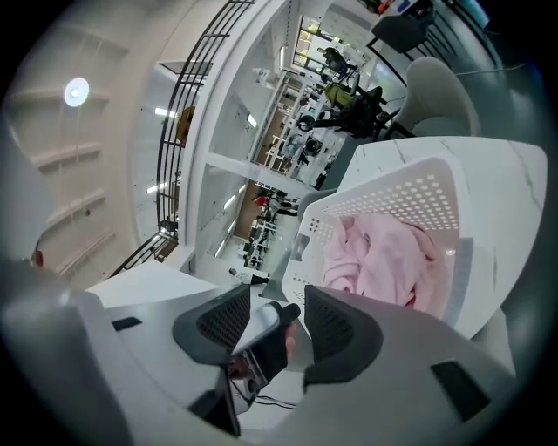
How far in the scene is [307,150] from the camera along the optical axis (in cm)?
259.5

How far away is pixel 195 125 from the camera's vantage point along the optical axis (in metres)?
1.930

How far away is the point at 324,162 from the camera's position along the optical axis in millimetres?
2780

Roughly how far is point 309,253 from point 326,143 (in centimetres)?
282.3

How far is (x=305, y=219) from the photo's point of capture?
0.404 meters

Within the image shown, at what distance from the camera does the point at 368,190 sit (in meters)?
0.193

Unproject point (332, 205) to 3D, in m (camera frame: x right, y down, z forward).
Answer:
(0.136, -0.040, 0.311)

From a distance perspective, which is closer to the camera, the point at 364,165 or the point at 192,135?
the point at 364,165

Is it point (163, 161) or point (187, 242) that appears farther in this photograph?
point (187, 242)

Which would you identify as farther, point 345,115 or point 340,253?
point 345,115

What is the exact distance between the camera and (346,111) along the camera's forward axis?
3.668 ft

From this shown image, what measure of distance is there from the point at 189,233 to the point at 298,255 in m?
3.743

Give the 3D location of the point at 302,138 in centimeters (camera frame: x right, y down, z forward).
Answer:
(48.1, -155.7, 223.2)

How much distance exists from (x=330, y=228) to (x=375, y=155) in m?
0.379

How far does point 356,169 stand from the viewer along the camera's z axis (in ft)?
1.808

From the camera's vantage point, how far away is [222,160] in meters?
2.391

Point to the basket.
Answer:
(409,195)

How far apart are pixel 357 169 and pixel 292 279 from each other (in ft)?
1.831
